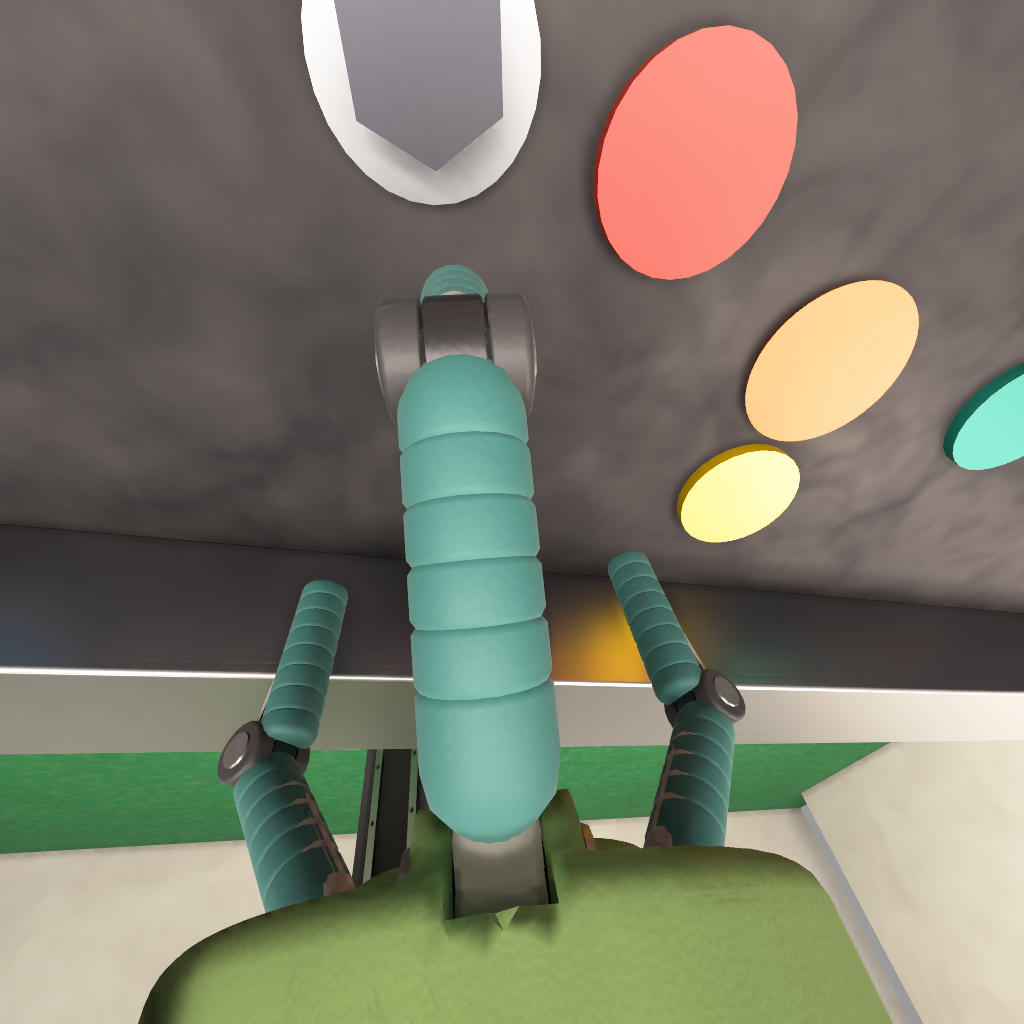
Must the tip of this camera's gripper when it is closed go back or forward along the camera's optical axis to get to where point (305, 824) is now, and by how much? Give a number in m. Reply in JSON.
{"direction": "back", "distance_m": 0.043}

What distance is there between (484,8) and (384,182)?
0.04 m

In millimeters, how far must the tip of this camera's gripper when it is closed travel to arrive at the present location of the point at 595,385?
66

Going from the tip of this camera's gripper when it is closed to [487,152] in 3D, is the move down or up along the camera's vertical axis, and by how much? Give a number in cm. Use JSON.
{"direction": "up", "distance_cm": 8.8}

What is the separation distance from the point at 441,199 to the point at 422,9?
1.36 inches

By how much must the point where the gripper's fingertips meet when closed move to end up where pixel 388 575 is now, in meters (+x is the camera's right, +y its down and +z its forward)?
(-0.042, 0.029, 0.063)

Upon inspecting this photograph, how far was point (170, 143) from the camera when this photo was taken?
0.11 m

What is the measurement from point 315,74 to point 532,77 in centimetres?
4.9

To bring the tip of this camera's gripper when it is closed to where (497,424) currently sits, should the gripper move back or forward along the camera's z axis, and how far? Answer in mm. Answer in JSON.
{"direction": "back", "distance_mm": 89}

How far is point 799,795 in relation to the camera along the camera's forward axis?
362.6cm

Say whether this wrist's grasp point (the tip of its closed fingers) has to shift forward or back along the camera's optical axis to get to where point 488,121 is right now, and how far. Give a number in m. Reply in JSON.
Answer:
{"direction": "back", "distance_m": 0.035}

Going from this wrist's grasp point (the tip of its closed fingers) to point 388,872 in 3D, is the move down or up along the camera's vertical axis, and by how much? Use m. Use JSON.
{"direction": "down", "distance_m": 0.045}

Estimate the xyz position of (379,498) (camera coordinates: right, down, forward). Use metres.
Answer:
(-0.054, -0.005, 0.182)

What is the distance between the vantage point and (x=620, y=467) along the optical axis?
0.609ft

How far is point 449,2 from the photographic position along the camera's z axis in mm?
86

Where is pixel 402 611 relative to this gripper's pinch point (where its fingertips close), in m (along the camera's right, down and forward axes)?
(-0.033, 0.041, 0.051)

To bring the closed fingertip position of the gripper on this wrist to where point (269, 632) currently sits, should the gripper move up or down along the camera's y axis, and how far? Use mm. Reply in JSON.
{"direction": "down", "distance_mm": 44}

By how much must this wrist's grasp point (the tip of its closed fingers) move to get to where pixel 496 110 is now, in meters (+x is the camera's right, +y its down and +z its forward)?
(0.008, -0.085, -0.036)

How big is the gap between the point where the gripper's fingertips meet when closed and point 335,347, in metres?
0.07

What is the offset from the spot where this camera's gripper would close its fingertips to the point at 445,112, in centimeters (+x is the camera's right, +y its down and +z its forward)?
(-0.3, -8.4, -3.6)
